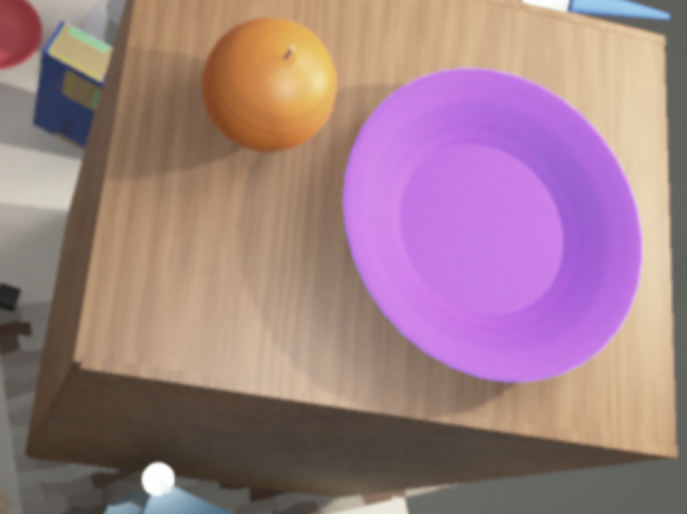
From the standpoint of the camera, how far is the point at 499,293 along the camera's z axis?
1.727 ft

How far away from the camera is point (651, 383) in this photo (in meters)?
0.547

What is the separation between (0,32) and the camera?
1.025m

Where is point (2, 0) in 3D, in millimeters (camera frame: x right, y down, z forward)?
(-353, -266, 1021)

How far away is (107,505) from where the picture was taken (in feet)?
3.070

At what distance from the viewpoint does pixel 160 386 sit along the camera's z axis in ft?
1.570

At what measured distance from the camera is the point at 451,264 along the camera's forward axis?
52.2 cm

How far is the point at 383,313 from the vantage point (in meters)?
0.506

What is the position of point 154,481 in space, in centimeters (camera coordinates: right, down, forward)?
(-13.2, 15.6, 70.4)

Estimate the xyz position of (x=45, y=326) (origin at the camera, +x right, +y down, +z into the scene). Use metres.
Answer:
(-0.288, 0.068, 0.967)

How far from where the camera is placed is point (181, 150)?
49.3 cm

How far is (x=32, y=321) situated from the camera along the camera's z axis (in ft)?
3.163
